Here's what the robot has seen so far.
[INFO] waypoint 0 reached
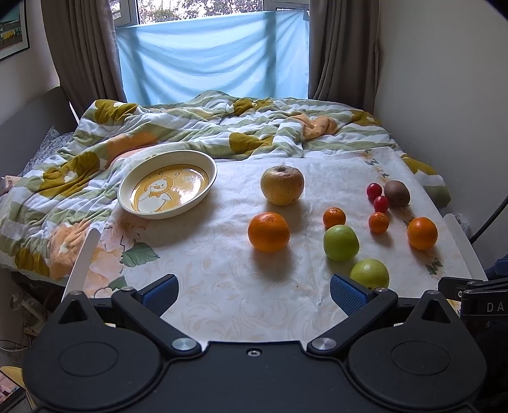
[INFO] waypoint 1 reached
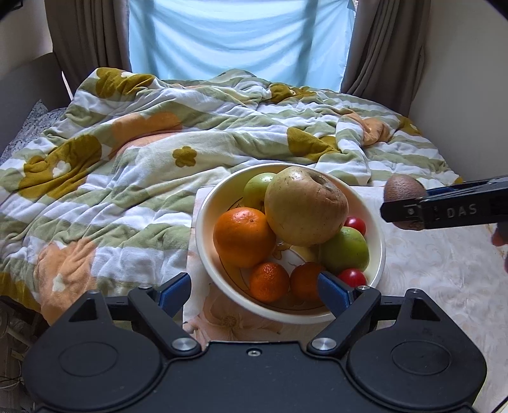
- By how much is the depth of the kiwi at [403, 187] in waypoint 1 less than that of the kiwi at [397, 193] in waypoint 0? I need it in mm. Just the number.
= 188
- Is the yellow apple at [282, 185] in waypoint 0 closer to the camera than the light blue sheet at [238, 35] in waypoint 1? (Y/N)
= Y.
